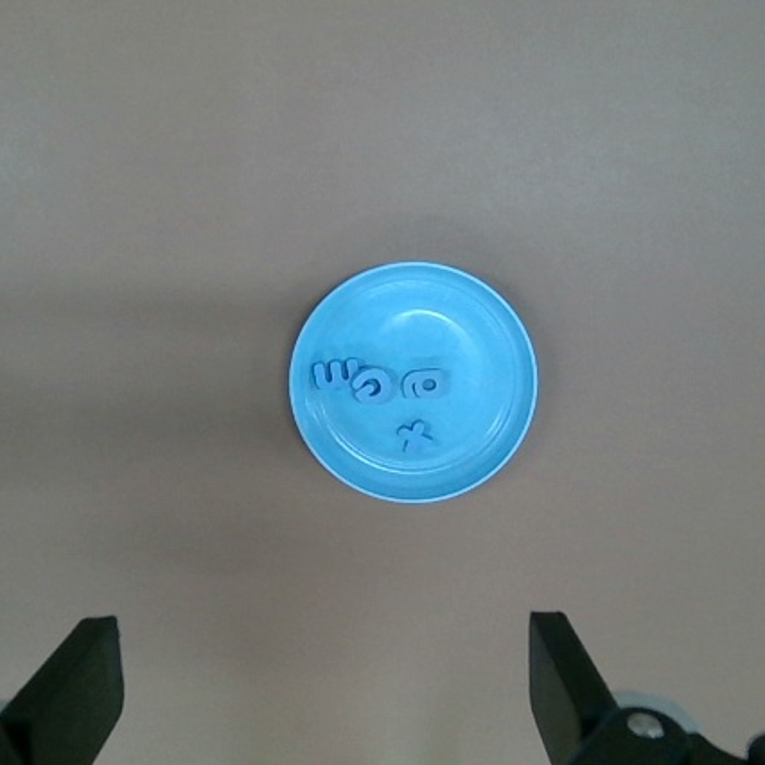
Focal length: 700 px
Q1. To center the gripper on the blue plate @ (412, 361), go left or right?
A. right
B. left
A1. A

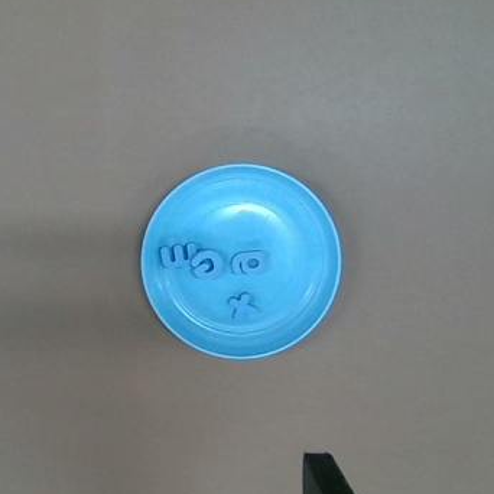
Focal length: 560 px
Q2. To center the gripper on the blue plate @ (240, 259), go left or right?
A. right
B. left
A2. A

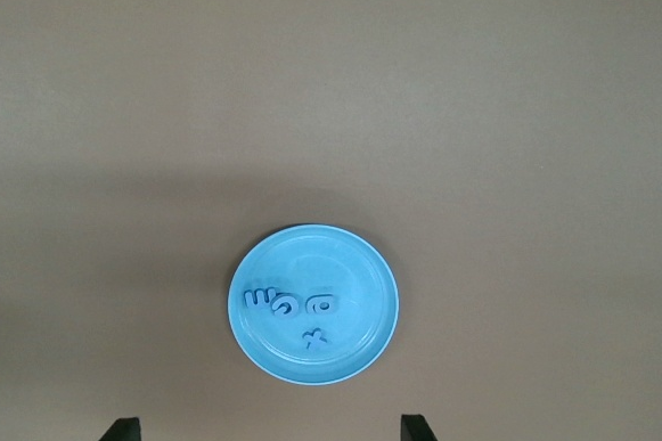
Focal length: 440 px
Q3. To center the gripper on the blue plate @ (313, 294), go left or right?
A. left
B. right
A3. B

